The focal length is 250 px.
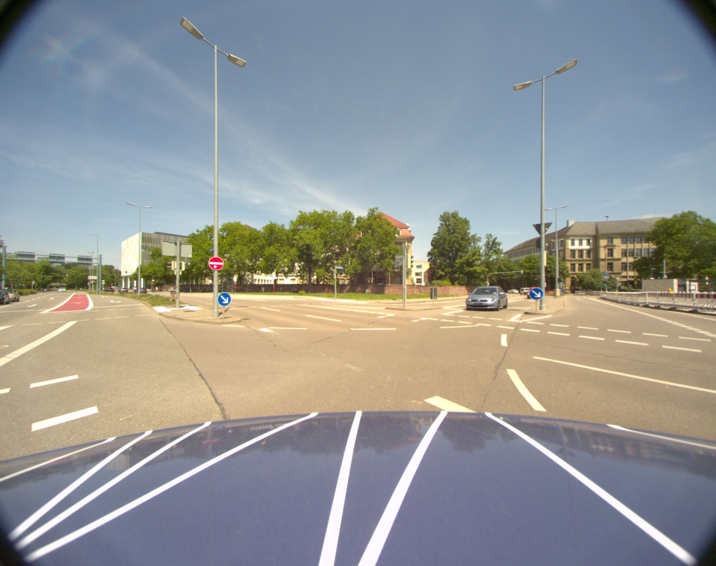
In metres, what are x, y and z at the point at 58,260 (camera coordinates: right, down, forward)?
(-53.41, -4.43, 44.60)

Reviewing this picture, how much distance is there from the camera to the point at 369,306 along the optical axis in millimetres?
18672

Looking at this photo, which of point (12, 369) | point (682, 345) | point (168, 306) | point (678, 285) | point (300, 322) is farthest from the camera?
point (678, 285)

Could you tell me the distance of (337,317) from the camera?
12572mm

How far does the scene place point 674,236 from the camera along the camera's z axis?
6103cm

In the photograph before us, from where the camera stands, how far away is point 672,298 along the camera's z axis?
1624 centimetres

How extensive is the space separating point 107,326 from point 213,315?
13.1 ft

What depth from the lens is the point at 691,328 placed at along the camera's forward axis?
9.01m

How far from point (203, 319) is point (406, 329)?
30.9 ft

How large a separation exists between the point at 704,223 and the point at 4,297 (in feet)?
394

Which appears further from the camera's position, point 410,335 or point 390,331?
point 390,331

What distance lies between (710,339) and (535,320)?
426 cm

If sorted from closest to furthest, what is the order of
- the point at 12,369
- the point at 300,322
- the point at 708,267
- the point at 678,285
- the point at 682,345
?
the point at 12,369
the point at 682,345
the point at 300,322
the point at 678,285
the point at 708,267

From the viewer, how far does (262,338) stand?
795cm

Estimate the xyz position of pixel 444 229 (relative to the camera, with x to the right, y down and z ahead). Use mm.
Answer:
(22534, -14860, 66565)

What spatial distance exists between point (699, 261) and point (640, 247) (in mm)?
22618

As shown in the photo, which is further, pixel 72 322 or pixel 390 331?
pixel 72 322

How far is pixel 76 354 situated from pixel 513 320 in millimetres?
14395

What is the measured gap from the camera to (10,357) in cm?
629

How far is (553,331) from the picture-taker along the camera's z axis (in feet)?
27.0

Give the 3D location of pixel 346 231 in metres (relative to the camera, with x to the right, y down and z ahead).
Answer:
(-2.73, -11.61, 53.62)

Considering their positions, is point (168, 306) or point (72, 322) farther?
point (168, 306)

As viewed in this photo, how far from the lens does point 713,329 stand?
865 cm
